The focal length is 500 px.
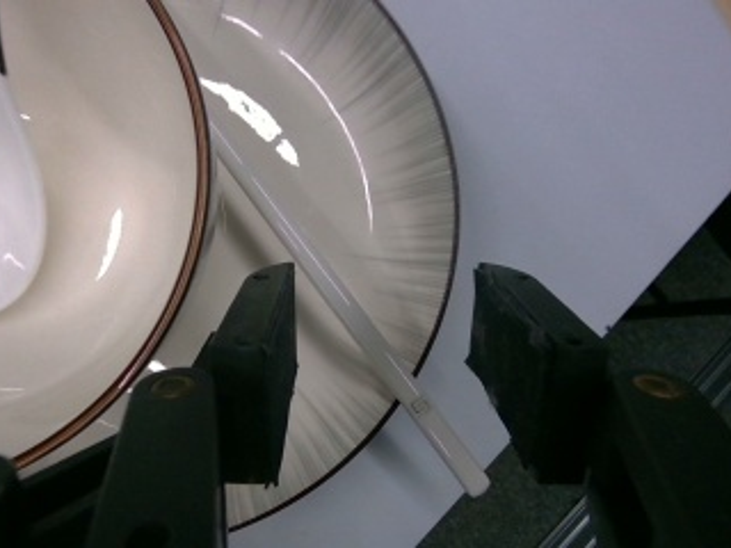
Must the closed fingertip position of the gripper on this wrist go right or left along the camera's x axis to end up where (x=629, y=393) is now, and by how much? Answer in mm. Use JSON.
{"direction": "right", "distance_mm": 31}

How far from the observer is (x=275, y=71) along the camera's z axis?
152 millimetres

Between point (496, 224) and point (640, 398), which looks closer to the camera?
point (640, 398)

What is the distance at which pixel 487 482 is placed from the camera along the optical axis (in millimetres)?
138

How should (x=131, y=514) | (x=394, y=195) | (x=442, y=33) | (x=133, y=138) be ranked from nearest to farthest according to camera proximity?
(x=131, y=514) < (x=133, y=138) < (x=394, y=195) < (x=442, y=33)

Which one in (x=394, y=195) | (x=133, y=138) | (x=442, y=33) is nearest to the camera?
(x=133, y=138)

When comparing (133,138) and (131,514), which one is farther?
(133,138)

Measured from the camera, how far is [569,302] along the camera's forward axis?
191 millimetres

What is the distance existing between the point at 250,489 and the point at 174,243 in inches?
2.89

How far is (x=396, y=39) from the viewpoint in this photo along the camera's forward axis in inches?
5.67

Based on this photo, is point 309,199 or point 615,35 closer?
point 309,199

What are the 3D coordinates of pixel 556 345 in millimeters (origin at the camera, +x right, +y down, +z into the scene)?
(27, 10, 73)

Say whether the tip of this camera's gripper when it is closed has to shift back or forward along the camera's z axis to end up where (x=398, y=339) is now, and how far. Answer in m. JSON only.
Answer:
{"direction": "forward", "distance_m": 0.038}

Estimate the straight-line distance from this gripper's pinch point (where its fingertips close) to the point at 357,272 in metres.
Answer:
0.05

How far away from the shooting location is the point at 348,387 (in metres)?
0.15

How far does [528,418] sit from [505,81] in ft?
0.47

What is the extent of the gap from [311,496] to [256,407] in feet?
0.37

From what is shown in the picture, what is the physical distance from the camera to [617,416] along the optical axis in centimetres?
6.6

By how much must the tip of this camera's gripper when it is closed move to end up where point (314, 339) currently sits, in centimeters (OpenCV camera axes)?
(-2.0, 1.4, 4.6)

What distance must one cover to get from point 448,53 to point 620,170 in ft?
0.27

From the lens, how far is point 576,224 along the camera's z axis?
0.19m

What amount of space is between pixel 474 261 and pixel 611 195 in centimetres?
6.2

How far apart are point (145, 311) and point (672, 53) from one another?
218mm

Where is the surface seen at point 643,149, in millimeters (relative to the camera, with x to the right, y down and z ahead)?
(109, -49, 198)

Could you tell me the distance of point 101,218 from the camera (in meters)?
0.14

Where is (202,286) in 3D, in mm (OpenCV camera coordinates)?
(-52, 4, 155)

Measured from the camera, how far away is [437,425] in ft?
0.45
